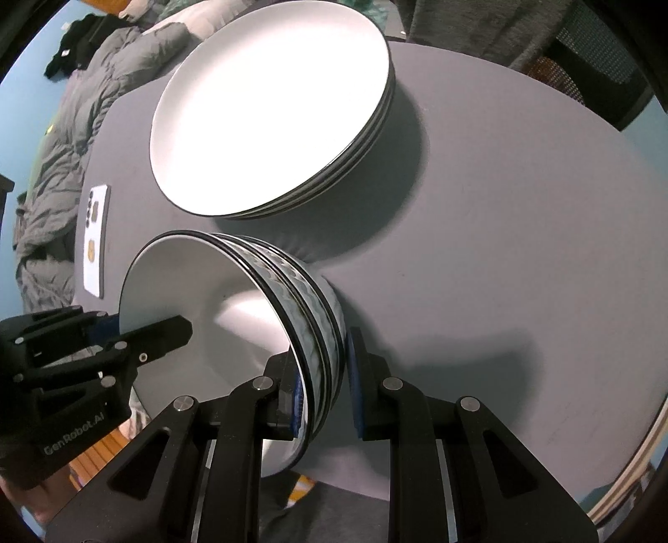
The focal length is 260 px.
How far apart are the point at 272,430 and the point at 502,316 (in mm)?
146

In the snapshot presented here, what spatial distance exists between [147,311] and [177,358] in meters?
0.034

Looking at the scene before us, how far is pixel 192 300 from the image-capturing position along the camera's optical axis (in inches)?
5.10

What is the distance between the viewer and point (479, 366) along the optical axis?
0.138 m

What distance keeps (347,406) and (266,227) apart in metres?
0.137

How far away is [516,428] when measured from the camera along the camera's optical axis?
128 millimetres

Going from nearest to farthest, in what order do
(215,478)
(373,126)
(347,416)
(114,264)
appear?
(215,478)
(373,126)
(347,416)
(114,264)

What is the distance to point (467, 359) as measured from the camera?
140 millimetres

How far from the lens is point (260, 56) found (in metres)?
0.143

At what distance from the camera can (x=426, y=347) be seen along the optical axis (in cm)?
14.8

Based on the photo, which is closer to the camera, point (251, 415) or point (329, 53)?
point (251, 415)

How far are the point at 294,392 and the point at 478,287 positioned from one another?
0.124 m

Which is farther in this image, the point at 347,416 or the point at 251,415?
the point at 347,416

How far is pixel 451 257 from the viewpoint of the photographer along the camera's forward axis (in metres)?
0.141

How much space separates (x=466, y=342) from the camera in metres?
0.140

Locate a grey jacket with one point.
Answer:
(84,105)

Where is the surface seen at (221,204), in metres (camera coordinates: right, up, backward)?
(-0.056, 0.037, -0.130)

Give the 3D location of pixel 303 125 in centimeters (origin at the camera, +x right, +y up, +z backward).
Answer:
(-1.3, 9.2, -14.3)
